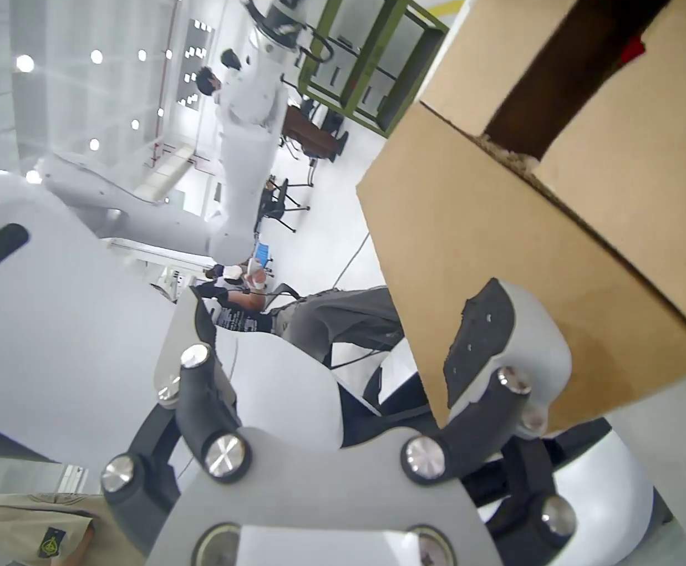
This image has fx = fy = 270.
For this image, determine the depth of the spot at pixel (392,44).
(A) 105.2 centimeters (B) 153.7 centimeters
B
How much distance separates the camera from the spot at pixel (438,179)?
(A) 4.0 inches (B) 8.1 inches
B
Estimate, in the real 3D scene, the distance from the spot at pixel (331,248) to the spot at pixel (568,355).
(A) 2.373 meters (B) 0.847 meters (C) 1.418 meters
A
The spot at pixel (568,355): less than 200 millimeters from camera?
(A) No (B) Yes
B
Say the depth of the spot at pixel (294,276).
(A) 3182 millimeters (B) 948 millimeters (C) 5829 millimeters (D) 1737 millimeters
A
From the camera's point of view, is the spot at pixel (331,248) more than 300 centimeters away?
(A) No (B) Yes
A
